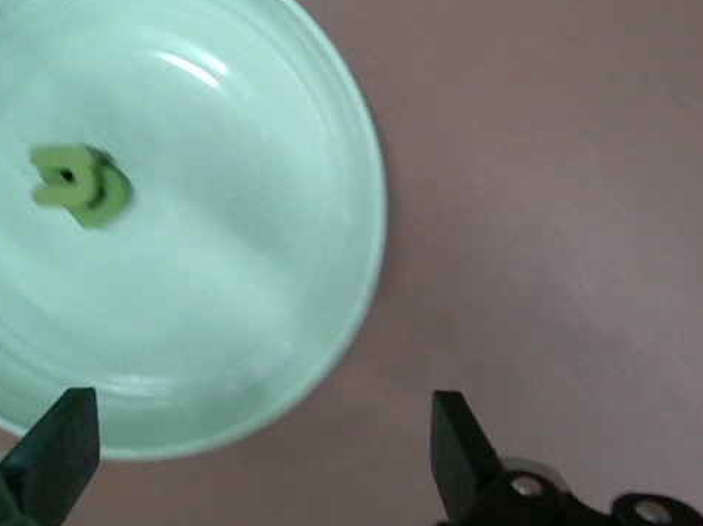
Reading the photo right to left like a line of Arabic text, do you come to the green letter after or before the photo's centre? after
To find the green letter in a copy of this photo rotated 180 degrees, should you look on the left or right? right
